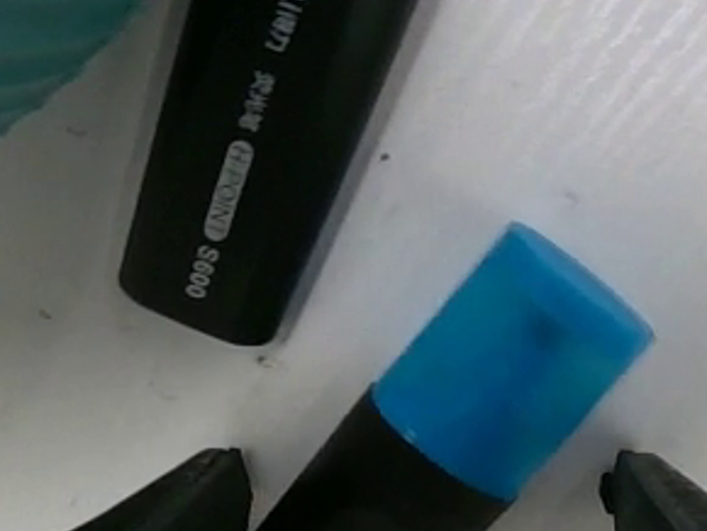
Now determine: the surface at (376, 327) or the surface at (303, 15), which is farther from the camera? I think the surface at (376, 327).
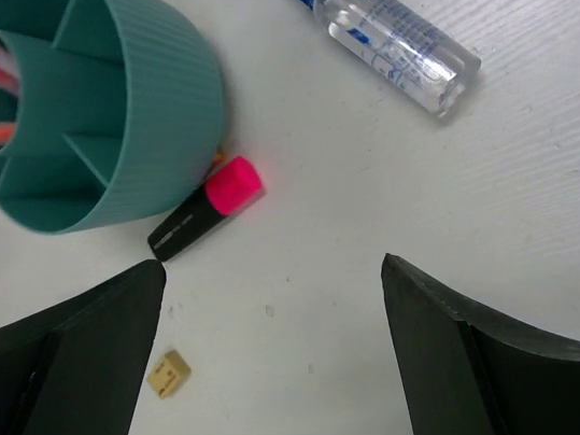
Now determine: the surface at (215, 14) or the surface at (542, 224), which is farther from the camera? I think the surface at (215, 14).
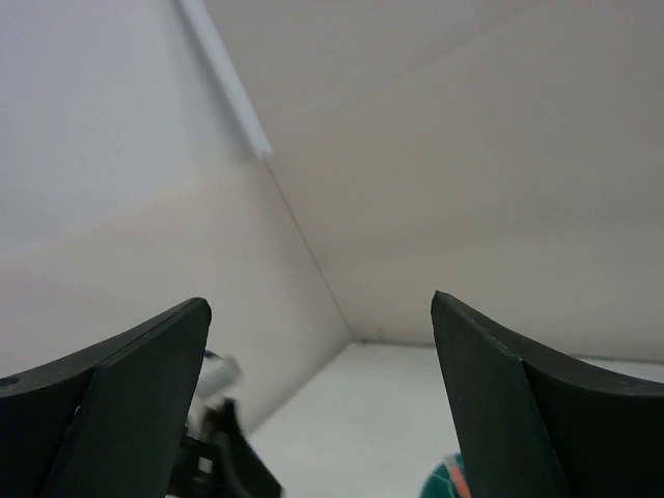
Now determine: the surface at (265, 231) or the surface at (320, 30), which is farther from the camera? I think the surface at (265, 231).
